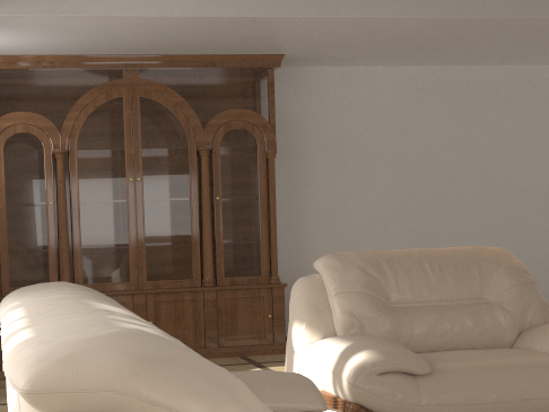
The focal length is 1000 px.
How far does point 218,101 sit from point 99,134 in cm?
94

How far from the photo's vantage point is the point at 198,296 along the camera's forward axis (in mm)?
7580

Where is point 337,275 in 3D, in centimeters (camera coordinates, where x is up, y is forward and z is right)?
(-31, 445, 28)

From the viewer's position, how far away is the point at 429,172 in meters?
8.77

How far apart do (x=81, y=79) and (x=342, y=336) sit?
397 cm

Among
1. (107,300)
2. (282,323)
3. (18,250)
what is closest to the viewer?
(107,300)

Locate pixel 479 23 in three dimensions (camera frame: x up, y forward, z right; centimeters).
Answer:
(120, 691, 135)

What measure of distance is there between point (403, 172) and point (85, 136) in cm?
282

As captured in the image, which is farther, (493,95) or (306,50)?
(493,95)

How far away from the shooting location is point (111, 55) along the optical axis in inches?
293

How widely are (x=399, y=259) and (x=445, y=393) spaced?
0.89m

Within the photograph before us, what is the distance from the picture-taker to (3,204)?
7.24m

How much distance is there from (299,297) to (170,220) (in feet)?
10.4

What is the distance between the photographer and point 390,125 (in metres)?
8.68

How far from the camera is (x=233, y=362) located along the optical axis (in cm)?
734

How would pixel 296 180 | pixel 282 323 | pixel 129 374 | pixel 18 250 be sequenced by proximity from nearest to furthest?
1. pixel 129 374
2. pixel 18 250
3. pixel 282 323
4. pixel 296 180

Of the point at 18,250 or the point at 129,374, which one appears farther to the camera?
the point at 18,250

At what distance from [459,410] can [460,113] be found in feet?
17.5

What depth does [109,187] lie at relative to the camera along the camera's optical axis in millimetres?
7456

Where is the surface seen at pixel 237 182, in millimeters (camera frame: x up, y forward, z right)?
(180, 7731, -284)

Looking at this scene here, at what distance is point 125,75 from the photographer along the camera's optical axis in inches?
295

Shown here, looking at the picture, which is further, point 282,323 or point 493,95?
point 493,95

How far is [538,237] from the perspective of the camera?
29.7 ft
